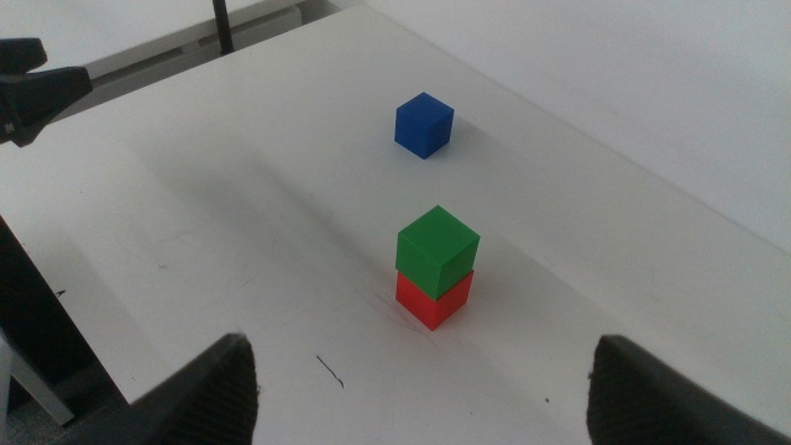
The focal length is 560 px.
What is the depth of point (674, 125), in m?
0.662
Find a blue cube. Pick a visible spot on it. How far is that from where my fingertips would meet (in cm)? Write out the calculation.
Where the fingertips would meet: pixel (426, 370), depth ≈ 11.9 cm
Blue cube: pixel (424, 126), depth ≈ 65.3 cm
Forward = object depth − fingertip depth = 65.3 − 11.9 = 53.4 cm
Right of the fingertips ≈ 2.7 cm
Down from the fingertips ≈ -14.2 cm
Straight-line distance = √(forward² + right² + down²) = √(53.4² + 2.7² + (-14.2)²) = 55.3 cm
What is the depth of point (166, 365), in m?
0.500
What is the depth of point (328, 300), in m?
0.547
